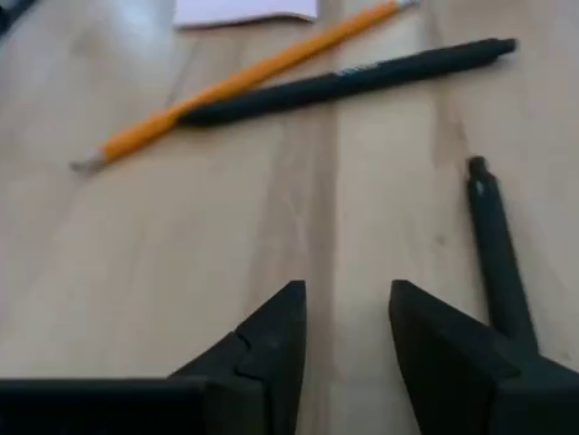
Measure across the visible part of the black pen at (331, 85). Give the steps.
Actual size: about 14.0 cm
Edges: (178, 120), (516, 44)
Size in pixels = sqrt((516 - 178)^2 + (120 - 44)^2) = 346 px
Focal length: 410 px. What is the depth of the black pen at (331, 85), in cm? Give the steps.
Depth = focal length * actual size / size in pixels = 410 * 14.0 / 346 = 16.6 cm
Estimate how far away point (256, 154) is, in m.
0.15
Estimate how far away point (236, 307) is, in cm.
11.1
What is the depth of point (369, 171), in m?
0.14
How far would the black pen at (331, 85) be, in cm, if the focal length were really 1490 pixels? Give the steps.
Depth = focal length * actual size / size in pixels = 1490 * 14.0 / 346 = 60.3 cm
